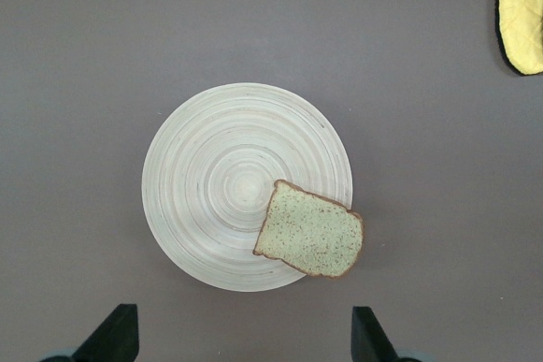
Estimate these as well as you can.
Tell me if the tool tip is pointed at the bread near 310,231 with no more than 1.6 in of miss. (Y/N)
N
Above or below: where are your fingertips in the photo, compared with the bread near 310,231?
below
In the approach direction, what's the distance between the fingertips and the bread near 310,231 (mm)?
341
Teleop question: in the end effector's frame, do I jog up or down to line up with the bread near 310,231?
down
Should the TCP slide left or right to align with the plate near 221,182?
left
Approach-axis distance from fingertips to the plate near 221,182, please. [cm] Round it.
38
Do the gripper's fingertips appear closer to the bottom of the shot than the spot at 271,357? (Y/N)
N
